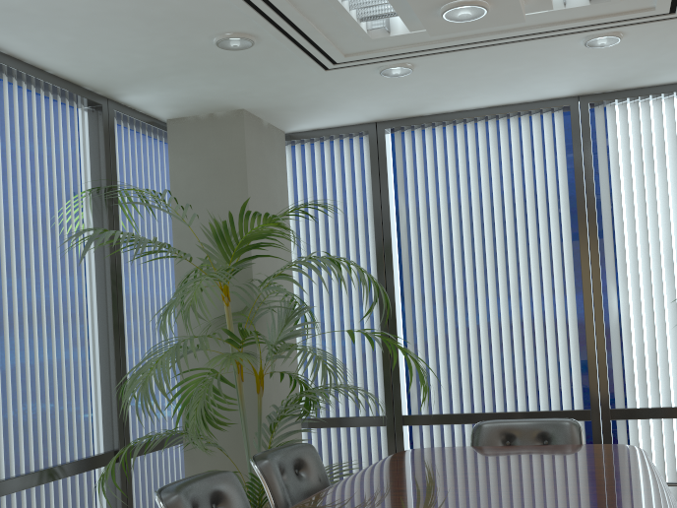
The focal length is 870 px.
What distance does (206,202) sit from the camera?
6.20 meters

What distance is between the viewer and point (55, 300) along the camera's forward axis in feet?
17.1

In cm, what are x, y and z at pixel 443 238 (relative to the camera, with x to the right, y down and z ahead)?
(80, -11, 665)

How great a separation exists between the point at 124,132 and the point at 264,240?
123 cm

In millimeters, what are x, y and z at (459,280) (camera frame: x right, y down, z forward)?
(917, 200, 6570)

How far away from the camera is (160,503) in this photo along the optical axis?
3.30 metres

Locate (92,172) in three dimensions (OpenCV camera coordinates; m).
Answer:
(-1.57, -0.52, 5.63)

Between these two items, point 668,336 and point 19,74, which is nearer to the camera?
point 19,74

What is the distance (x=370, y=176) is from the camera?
6.82 meters

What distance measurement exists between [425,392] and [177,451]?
208 cm

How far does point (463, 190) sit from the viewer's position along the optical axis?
6605 mm

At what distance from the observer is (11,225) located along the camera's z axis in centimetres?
484

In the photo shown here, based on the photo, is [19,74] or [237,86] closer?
[19,74]

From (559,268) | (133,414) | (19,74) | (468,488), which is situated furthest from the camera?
(559,268)

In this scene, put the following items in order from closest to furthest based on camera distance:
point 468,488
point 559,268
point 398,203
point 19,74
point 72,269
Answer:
point 468,488 < point 19,74 < point 72,269 < point 559,268 < point 398,203

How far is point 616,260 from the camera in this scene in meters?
6.27

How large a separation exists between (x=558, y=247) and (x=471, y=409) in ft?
4.51

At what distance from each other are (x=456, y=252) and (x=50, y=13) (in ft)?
11.4

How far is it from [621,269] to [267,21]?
3.24m

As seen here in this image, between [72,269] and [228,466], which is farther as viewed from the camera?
[228,466]

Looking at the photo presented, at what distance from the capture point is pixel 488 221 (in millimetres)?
6527

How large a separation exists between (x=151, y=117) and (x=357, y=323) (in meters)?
2.18

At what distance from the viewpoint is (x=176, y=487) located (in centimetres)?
343
